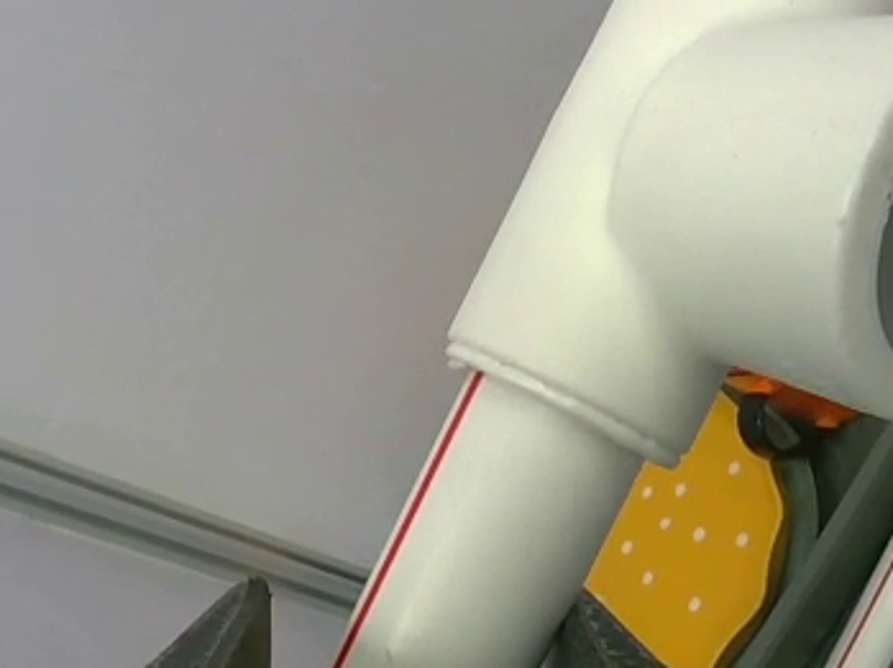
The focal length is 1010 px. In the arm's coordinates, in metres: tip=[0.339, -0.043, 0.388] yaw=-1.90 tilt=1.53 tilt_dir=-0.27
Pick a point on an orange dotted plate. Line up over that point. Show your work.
Orange dotted plate: at (684, 574)
Where the gripper would land: right of the image
Offset right in the image ≈ -0.190 m
Offset up in the image ≈ 0.217 m
Image right, in the arm's axes = (cos(yaw), sin(yaw)) = (cos(-1.90), sin(-1.90)) = (-0.323, -0.946)
Image up, in the arm's axes = (-sin(yaw), cos(yaw)) = (0.946, -0.323)
Move = offset right × image right + offset up × image up = -0.190 × (-0.323, -0.946) + 0.217 × (0.946, -0.323) = (0.267, 0.110) m
Goal = tip + move = (0.339, -0.043) + (0.267, 0.110) = (0.606, 0.067) m
Distance to move = √(0.267² + 0.110²) = 0.289 m
Lined up to begin with (within 0.02 m)? 0.289 ≥ 0.02, so no
